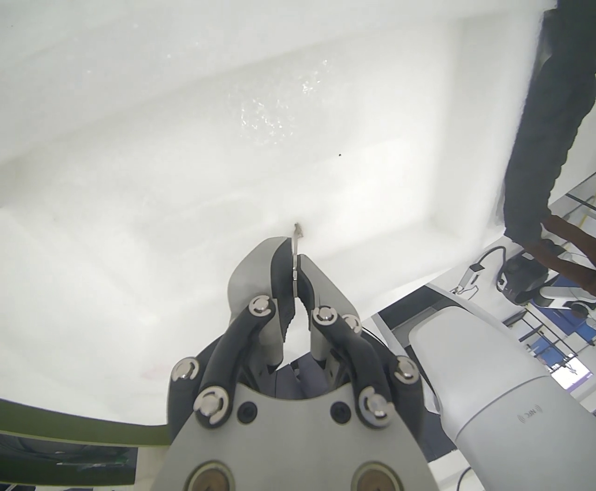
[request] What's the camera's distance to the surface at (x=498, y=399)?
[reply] 32.7 centimetres
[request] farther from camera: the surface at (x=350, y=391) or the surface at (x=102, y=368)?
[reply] the surface at (x=102, y=368)
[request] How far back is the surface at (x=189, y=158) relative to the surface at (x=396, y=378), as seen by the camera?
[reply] 4.3 centimetres
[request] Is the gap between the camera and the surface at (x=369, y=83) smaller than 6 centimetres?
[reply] no
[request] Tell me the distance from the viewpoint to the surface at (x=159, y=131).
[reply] 10.0 centimetres
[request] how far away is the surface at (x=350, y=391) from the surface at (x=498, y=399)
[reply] 45.6 centimetres
